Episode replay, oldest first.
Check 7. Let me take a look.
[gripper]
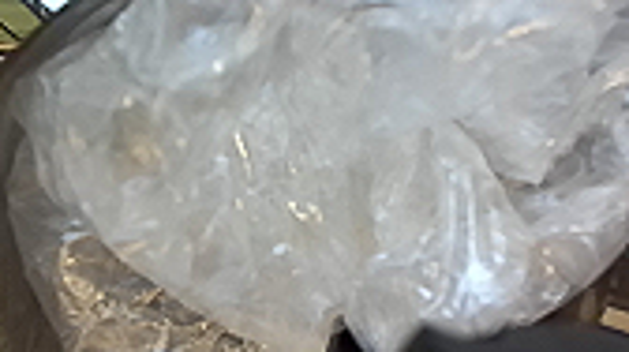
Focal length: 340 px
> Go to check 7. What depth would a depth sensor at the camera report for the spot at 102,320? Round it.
16 centimetres
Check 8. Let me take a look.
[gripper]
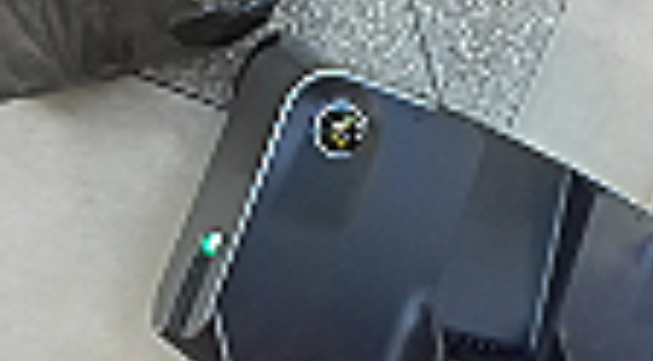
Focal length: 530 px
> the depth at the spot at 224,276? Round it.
48 centimetres
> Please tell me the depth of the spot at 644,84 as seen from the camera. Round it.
96 centimetres
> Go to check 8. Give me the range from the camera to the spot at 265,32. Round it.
72 centimetres
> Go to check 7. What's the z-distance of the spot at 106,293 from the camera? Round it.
16 centimetres
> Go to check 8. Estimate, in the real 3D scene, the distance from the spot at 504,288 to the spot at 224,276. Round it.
35 centimetres
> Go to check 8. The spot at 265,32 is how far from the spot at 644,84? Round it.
74 centimetres
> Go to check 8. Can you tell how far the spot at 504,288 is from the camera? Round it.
64 centimetres
